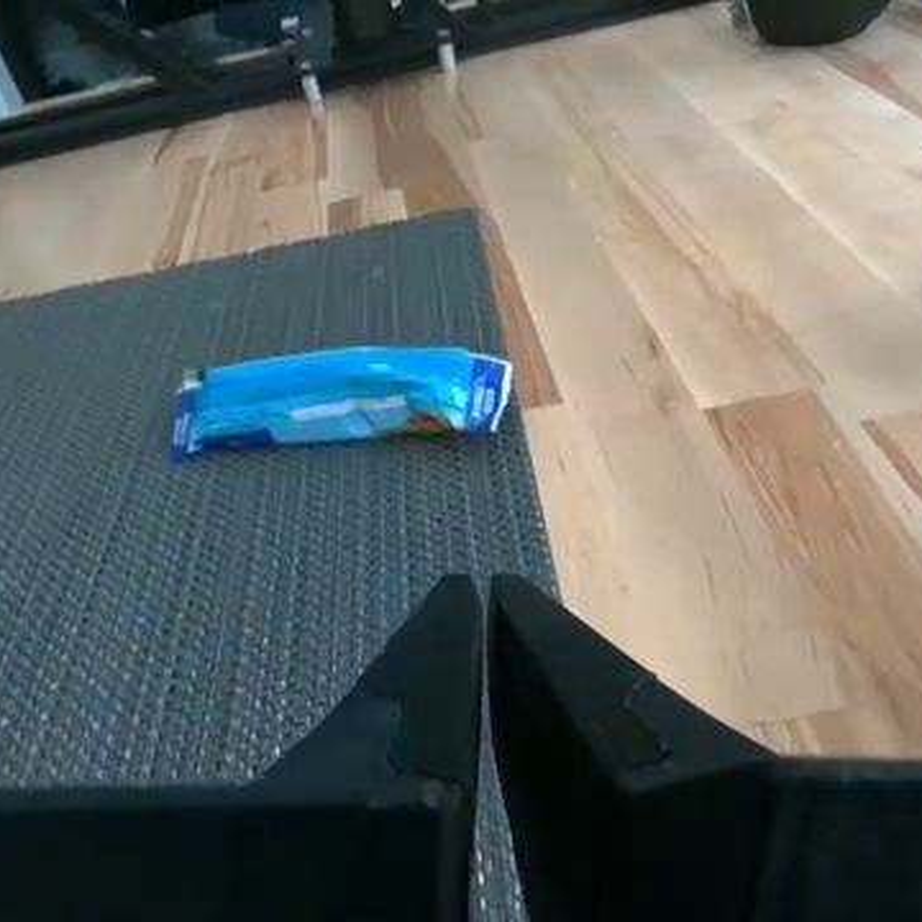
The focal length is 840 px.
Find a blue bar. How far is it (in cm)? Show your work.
Position in the image: (344, 400)
Opposite edges: (336, 348), (343, 442)
Size in the image = sqrt((343 - 336)^2 + (442 - 348)^2) = 94 px
Real size: about 3.5 cm
Distance = focal length * real size / size in the image = 840 * 3.5 / 94 = 31.3 cm
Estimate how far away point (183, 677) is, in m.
0.242
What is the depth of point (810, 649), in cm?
21.0
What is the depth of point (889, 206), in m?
0.366
